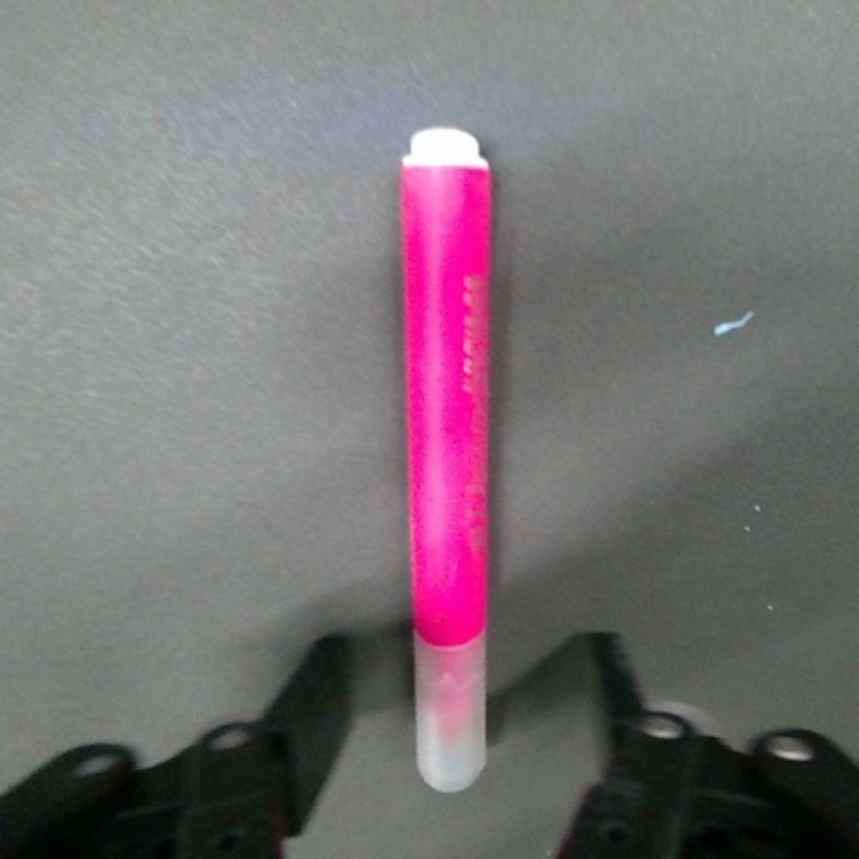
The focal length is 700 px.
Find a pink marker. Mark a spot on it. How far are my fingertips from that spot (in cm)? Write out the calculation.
Where the fingertips would meet: at (472, 699), depth ~ 16.4 cm
Pink marker: at (444, 169), depth ~ 11.9 cm
Forward = object depth - fingertip depth = 11.9 - 16.4 = -4.5 cm
Right of the fingertips ~ -0.2 cm
Down from the fingertips ~ -10.8 cm
Distance = sqrt(forward**2 + right**2 + down**2) = sqrt((-4.5)**2 + (-0.2)**2 + (-10.8)**2) = 11.7 cm
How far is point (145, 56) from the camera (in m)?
0.123
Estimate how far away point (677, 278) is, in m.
0.141
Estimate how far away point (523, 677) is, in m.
0.161
